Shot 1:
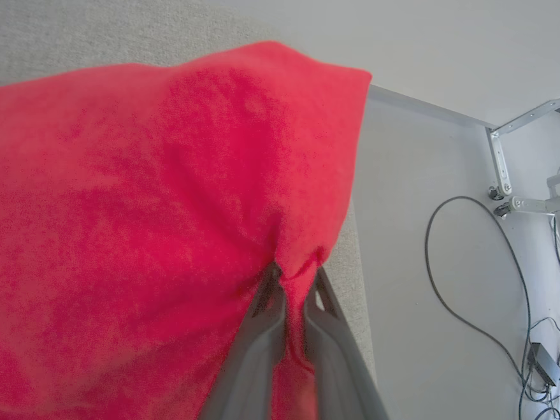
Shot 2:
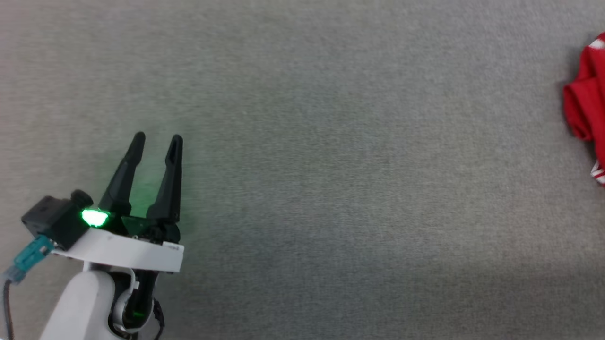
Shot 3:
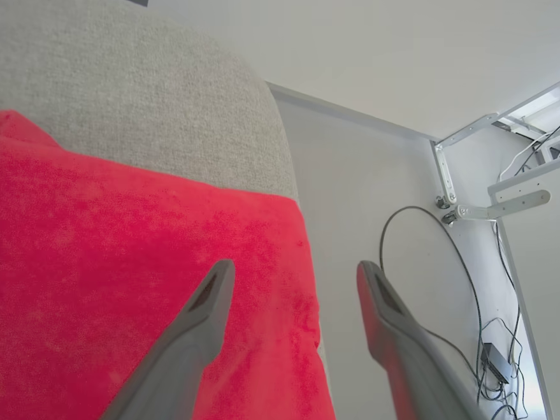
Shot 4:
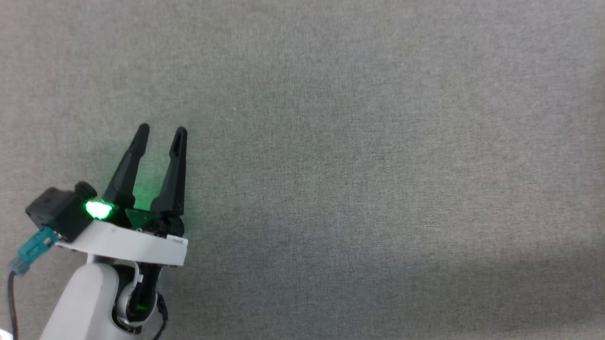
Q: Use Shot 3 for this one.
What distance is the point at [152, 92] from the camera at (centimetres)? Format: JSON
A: {"answer_cm": 25.0}
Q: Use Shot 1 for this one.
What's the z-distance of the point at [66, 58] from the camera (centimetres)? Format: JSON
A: {"answer_cm": 21.1}
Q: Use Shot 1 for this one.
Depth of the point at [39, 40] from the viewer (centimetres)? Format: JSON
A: {"answer_cm": 20.7}
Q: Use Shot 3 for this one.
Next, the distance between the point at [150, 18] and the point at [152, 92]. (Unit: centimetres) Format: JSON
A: {"answer_cm": 7.6}
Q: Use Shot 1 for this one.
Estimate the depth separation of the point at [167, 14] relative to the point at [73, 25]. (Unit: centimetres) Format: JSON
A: {"answer_cm": 3.9}
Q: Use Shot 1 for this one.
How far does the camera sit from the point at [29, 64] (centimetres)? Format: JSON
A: {"answer_cm": 19.9}
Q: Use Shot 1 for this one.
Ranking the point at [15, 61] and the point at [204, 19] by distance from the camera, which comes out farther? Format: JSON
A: {"answer": "point at [204, 19]"}
